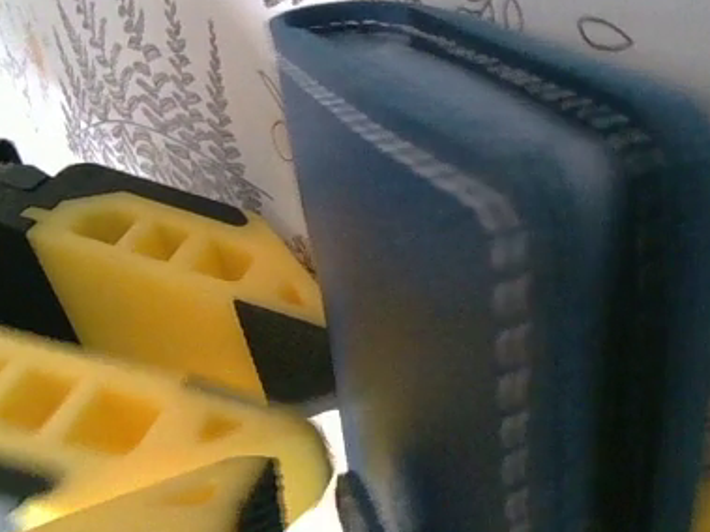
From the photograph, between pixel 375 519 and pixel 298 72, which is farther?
pixel 375 519

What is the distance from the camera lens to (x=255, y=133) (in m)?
0.14

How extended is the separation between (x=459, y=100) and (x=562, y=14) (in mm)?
17

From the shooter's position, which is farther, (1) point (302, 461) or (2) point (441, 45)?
(1) point (302, 461)

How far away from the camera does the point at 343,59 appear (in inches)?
3.29

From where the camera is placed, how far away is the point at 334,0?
4.22 inches

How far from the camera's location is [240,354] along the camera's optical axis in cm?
13.8

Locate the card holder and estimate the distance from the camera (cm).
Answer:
[480,323], 6.1 cm

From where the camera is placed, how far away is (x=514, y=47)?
7.5 centimetres

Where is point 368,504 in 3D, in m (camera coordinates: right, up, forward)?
(0.002, -0.037, 0.119)

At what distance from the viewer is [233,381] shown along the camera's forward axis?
5.59 inches

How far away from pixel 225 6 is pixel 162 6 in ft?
0.10

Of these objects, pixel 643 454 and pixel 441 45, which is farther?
pixel 441 45

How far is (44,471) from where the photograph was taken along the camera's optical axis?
0.325 feet

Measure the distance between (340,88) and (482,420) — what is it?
0.125 ft

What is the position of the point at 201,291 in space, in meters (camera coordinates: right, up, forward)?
(-0.027, -0.004, 0.133)

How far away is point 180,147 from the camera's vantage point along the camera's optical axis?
0.18m

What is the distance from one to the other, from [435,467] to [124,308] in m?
0.08
